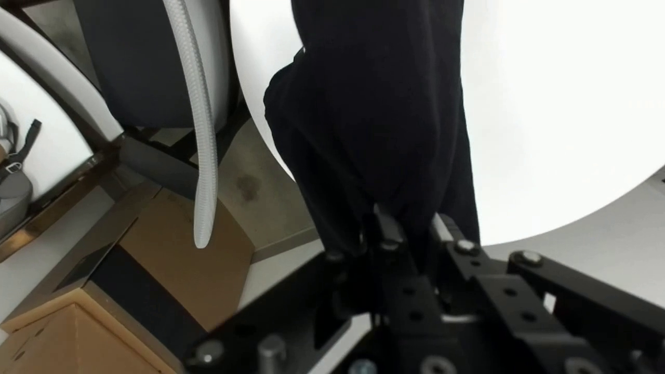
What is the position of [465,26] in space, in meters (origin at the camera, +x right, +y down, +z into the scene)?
(0.227, -0.276, 0.654)

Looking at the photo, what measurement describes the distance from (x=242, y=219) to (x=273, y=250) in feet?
0.647

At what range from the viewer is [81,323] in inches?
37.87

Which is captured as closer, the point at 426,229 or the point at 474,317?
the point at 474,317

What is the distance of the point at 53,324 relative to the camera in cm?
90.5

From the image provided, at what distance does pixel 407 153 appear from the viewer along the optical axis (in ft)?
0.518

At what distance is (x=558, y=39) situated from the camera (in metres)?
0.662

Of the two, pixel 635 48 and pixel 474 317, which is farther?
pixel 635 48

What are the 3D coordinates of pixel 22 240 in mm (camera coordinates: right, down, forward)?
(-681, 117, 836)

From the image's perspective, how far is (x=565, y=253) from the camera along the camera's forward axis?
99.5 cm

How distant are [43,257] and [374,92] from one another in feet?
4.588

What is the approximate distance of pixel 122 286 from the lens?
1.062 meters

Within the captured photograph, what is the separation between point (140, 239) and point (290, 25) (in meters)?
0.854

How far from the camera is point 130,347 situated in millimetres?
1047

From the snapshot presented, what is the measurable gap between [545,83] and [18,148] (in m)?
1.203

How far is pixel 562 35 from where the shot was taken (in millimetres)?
659

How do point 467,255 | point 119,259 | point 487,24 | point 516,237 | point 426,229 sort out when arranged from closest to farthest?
point 467,255, point 426,229, point 487,24, point 516,237, point 119,259

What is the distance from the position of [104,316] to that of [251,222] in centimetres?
80.7

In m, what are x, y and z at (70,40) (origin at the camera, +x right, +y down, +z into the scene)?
(-0.947, -0.529, 1.373)

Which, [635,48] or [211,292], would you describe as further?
[211,292]

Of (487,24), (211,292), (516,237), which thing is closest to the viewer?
(487,24)

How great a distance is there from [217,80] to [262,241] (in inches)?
46.66

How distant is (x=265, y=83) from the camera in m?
0.722
